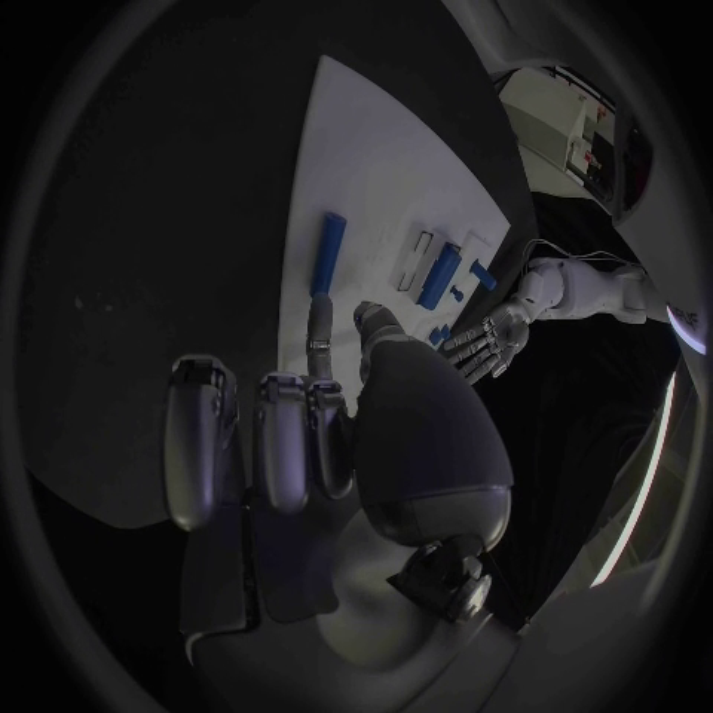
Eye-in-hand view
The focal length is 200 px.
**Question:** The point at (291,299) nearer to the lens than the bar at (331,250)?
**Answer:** no

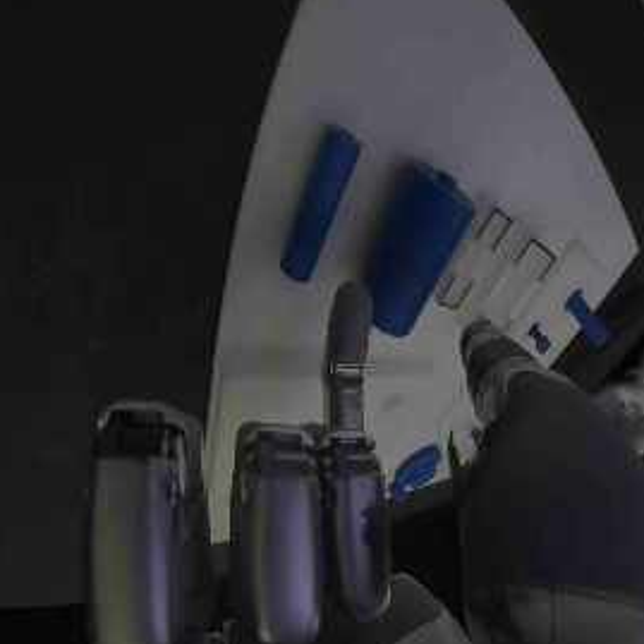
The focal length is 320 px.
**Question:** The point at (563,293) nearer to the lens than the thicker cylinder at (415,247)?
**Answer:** no

